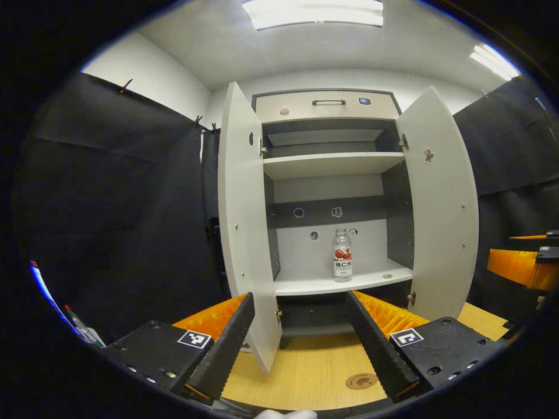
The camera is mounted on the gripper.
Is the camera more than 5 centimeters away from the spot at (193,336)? yes
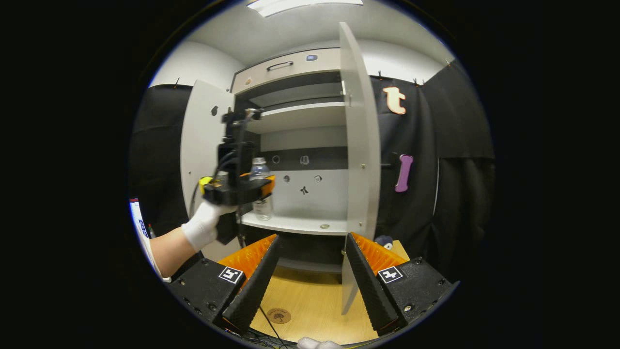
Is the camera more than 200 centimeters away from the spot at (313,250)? no
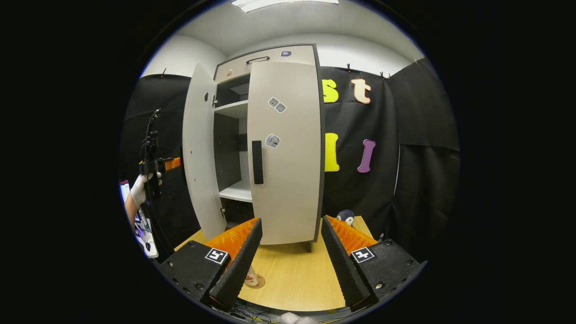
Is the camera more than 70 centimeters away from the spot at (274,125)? no
